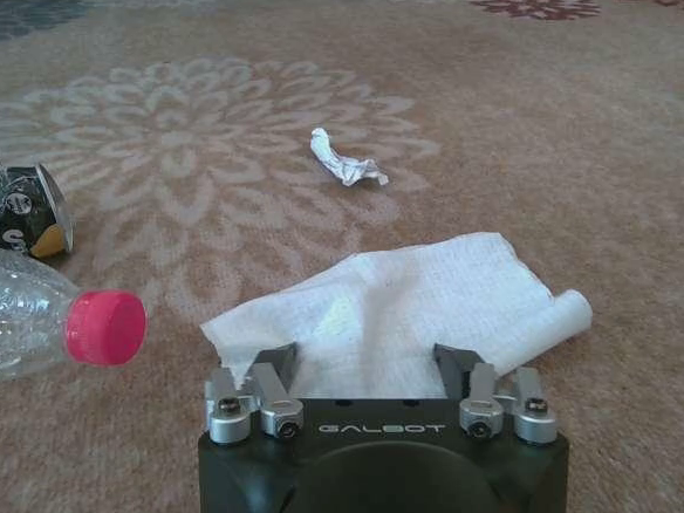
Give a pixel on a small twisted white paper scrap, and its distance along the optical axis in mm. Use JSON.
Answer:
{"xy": [346, 164], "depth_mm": 338}

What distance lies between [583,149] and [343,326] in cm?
28.1

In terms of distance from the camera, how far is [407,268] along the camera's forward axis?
0.845ft

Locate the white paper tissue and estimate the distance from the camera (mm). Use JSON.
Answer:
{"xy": [409, 305], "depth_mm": 237}

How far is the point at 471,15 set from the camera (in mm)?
702

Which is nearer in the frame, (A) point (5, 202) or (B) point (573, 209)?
(A) point (5, 202)

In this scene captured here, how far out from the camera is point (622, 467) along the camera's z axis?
0.181m

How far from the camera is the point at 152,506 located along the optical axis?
17.2cm

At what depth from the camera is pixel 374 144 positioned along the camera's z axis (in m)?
0.389

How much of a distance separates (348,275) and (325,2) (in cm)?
68.3

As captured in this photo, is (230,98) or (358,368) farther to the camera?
(230,98)

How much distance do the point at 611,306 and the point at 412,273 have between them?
108mm

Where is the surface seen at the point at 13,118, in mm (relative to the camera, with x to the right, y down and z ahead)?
(-316, -133, 438)

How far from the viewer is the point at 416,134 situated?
404 millimetres

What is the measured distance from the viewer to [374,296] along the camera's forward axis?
241 mm

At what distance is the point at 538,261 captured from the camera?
27.4cm

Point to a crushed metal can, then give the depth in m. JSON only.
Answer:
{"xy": [20, 209], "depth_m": 0.240}

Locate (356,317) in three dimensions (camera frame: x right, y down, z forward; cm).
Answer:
(0.7, 3.1, 22.9)

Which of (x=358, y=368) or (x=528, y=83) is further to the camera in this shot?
(x=528, y=83)

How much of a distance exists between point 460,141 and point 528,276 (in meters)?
0.177
